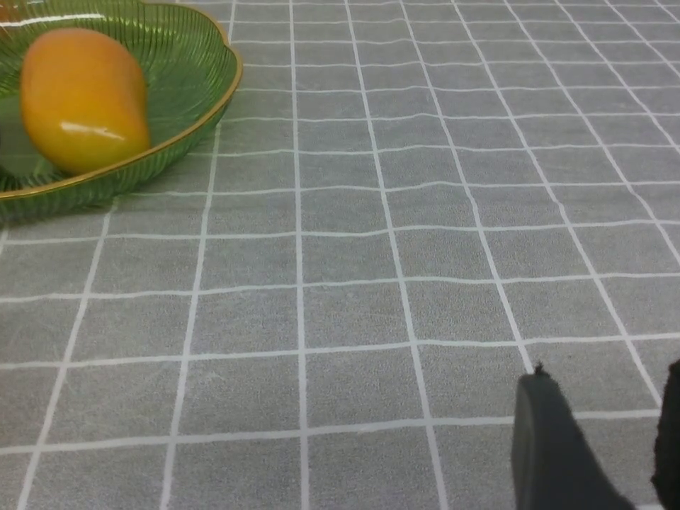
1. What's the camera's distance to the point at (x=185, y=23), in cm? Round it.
46cm from the camera.
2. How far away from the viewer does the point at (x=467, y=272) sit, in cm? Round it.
The depth is 33cm.
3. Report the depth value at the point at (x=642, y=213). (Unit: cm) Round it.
37cm or so.
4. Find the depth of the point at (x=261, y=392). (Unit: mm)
I'd say 271mm.
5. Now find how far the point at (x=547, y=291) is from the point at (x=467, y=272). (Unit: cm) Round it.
Approximately 4cm.
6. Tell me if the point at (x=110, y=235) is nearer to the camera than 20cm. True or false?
False
